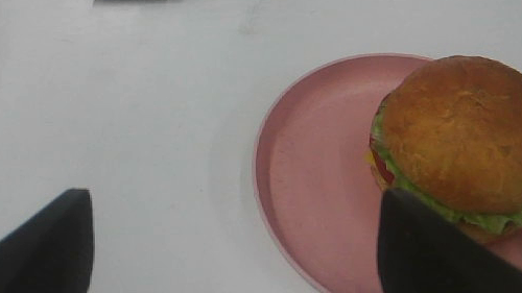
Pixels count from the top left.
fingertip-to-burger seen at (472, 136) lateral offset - right: 135 millimeters
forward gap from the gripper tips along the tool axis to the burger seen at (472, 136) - 160 millimeters
